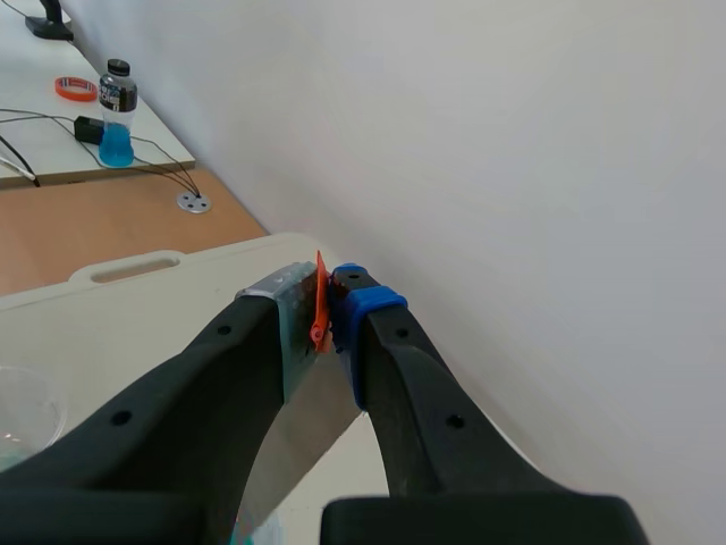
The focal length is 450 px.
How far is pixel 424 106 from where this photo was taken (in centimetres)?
66.5

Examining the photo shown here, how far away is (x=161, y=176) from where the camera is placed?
101.8 centimetres

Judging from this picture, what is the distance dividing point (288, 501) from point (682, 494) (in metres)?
0.51

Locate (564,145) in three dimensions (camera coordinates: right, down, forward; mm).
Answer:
(243, -155, 552)

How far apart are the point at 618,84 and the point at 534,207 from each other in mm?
171

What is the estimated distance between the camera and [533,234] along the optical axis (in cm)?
60.8

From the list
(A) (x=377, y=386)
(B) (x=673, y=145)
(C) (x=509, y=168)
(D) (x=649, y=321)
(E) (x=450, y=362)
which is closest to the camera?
(A) (x=377, y=386)

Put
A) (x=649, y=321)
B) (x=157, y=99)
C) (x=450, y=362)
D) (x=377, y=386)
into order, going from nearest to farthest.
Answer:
(x=377, y=386), (x=649, y=321), (x=450, y=362), (x=157, y=99)

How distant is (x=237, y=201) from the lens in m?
1.05

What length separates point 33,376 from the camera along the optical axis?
0.33 metres

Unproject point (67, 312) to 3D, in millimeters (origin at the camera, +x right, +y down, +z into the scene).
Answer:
(-314, 45, 456)

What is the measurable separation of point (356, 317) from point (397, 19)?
67.5 cm

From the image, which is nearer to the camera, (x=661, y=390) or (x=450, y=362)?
(x=661, y=390)

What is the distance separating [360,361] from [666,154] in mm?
525

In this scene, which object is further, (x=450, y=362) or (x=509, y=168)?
(x=450, y=362)

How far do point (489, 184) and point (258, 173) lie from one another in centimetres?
55.1

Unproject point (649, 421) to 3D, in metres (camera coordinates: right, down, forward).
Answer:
(0.364, 0.198, 0.571)

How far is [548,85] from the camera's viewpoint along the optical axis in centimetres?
54.4

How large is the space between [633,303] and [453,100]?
14.28 inches

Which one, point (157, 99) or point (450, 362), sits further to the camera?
point (157, 99)

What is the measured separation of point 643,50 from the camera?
47.3 cm

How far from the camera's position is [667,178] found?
490mm

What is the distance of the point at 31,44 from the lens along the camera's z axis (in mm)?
1202
